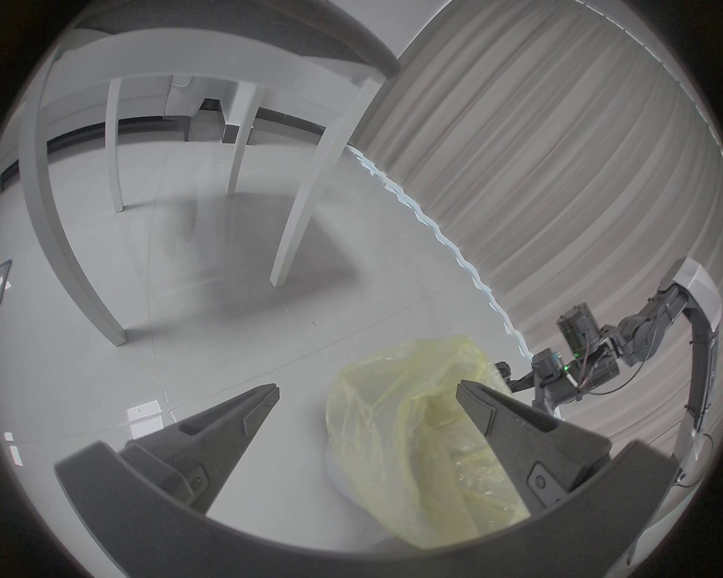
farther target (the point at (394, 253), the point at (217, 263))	point at (394, 253)
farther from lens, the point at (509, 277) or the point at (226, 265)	point at (509, 277)
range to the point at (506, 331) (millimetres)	1038
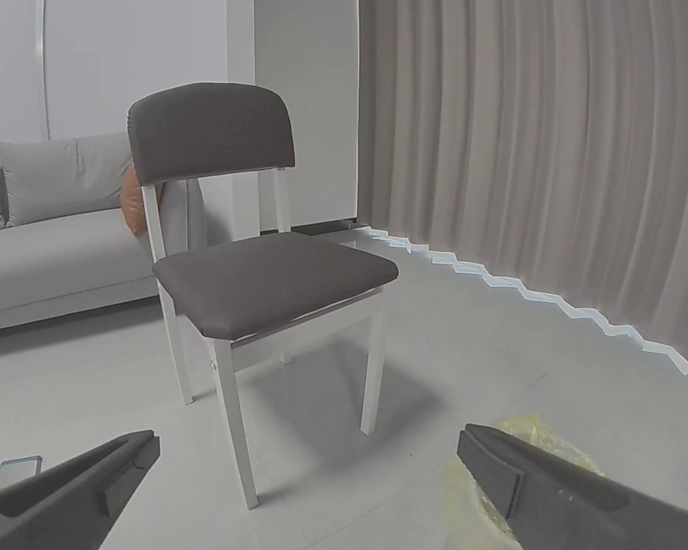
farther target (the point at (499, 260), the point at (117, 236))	point at (499, 260)
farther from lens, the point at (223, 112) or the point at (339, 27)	point at (339, 27)
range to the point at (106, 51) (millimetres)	1247
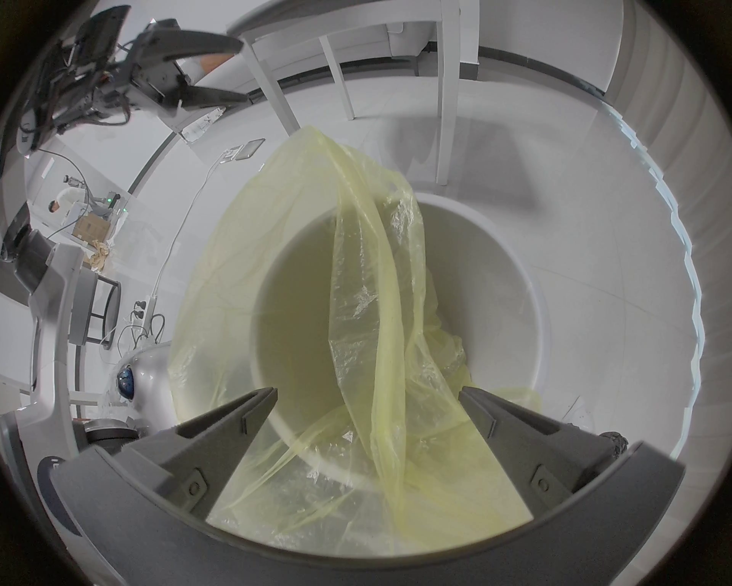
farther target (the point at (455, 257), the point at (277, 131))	point at (277, 131)
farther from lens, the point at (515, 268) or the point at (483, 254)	point at (483, 254)
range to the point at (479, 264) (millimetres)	154
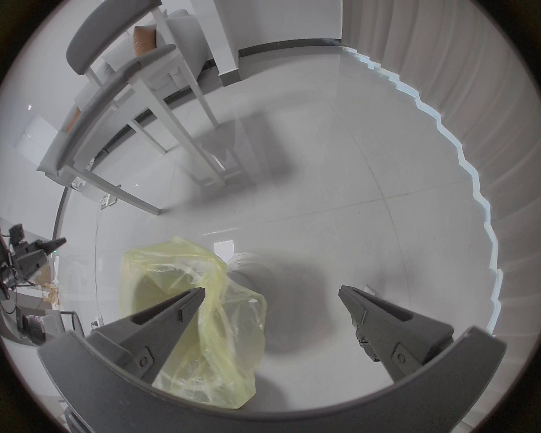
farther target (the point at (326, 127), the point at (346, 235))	point at (326, 127)
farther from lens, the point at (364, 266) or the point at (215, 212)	point at (215, 212)
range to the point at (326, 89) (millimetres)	613
